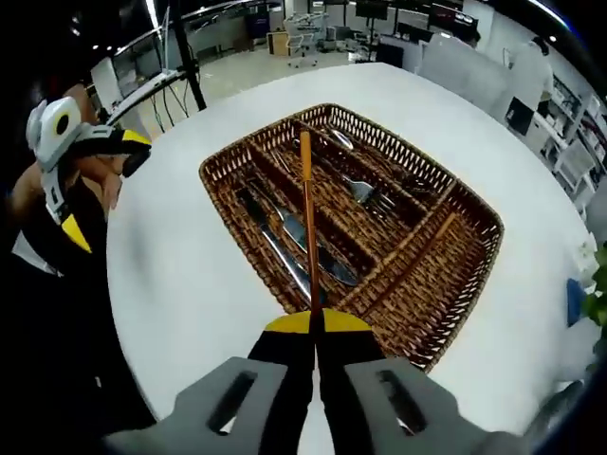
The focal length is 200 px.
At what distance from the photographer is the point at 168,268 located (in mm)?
215

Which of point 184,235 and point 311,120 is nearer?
point 184,235

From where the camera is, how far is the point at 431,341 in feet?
0.483

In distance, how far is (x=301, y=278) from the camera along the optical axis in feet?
0.669

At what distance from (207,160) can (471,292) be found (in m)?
0.364

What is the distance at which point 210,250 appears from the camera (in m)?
0.230

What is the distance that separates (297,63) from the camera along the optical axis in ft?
9.664

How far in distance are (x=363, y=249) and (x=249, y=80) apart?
11.585 feet

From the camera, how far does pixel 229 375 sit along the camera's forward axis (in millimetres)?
47

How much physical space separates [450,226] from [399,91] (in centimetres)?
51.8

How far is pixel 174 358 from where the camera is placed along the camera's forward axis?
151mm

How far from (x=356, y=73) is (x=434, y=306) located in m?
0.769

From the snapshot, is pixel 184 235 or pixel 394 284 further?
pixel 184 235

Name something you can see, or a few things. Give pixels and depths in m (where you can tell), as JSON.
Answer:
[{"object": "brown woven tray", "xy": [446, 275], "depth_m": 0.194}, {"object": "thin brown stick-like utensil", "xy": [307, 218]}, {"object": "fork", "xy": [365, 192], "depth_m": 0.245}, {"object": "knives", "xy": [303, 242]}]

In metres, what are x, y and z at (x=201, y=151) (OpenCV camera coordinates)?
(-0.233, -0.145, 0.348)

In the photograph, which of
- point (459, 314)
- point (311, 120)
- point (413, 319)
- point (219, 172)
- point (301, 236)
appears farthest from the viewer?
point (311, 120)

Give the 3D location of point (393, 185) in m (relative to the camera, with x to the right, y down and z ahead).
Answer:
(0.089, -0.041, 0.213)

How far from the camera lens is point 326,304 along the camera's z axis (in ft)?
0.620
